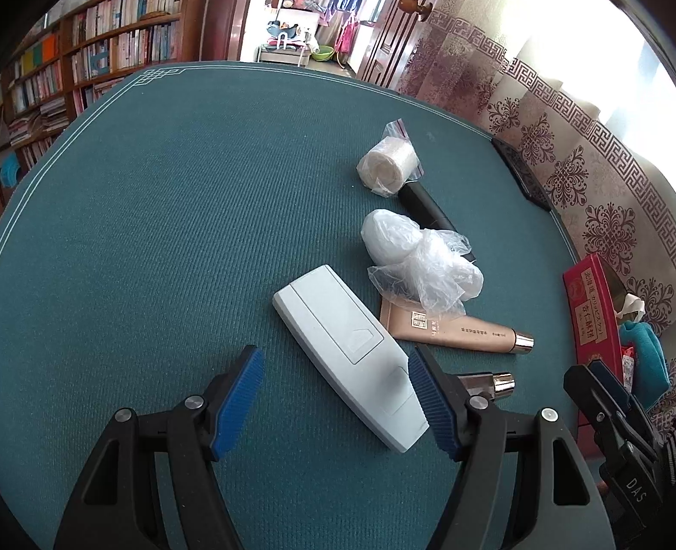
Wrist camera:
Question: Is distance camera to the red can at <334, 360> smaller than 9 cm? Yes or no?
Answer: no red can in view

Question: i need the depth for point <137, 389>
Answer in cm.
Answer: 9.3 cm

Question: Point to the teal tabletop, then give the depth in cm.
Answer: <165, 208>, 14.6 cm

